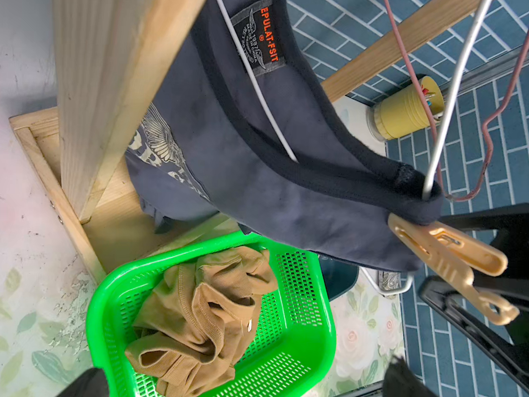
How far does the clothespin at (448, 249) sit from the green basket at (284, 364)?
Approximately 42.0 centimetres.
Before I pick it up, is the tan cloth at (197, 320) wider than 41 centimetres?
No.
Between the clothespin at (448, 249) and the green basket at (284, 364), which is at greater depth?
The green basket.
